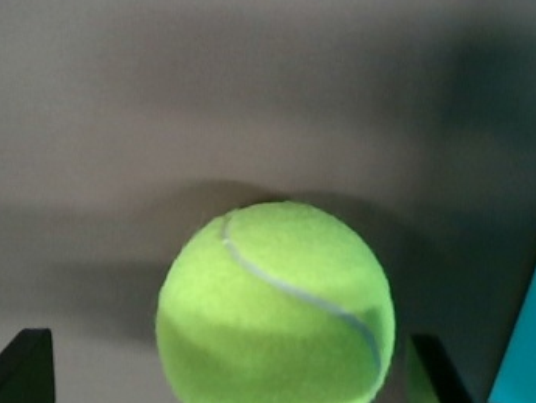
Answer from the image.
Prompt: From the wrist camera, does the fuzzy yellow-green tennis ball show up left or right of the gripper?
Response: right

